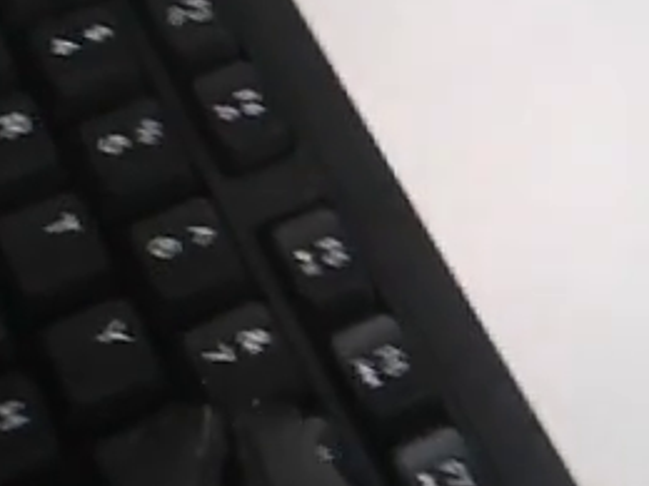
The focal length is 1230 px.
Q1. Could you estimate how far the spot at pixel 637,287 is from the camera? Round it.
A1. approx. 23 centimeters

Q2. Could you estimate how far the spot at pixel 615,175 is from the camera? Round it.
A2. approx. 24 centimeters

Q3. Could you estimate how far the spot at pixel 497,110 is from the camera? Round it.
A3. approx. 24 centimeters

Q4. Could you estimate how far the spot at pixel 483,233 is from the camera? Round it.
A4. approx. 23 centimeters

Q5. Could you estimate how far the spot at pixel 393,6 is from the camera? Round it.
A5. approx. 25 centimeters

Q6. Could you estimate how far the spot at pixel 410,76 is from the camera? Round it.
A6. approx. 24 centimeters

